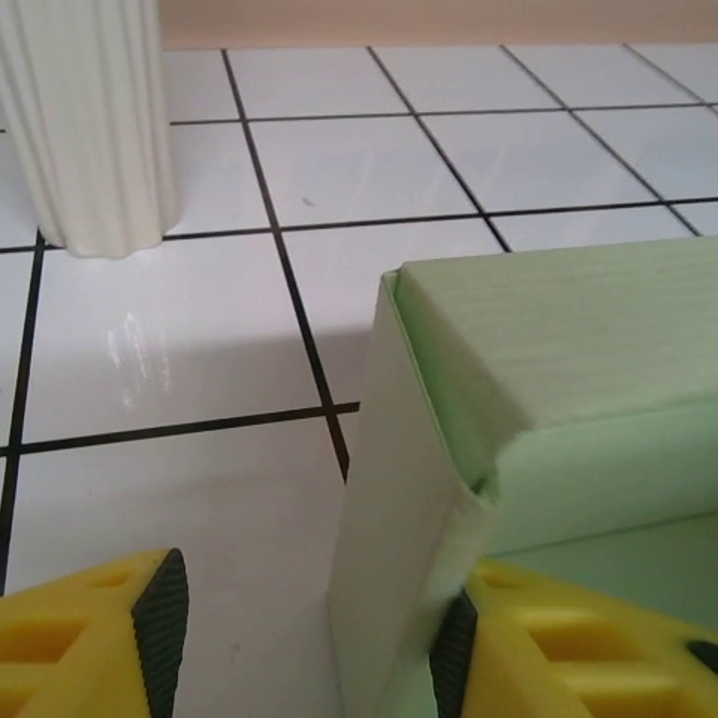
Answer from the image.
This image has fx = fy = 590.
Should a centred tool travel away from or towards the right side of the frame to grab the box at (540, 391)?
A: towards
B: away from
A: towards
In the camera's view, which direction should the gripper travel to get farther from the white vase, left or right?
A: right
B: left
A: right
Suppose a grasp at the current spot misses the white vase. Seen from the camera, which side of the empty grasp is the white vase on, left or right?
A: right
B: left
B: left
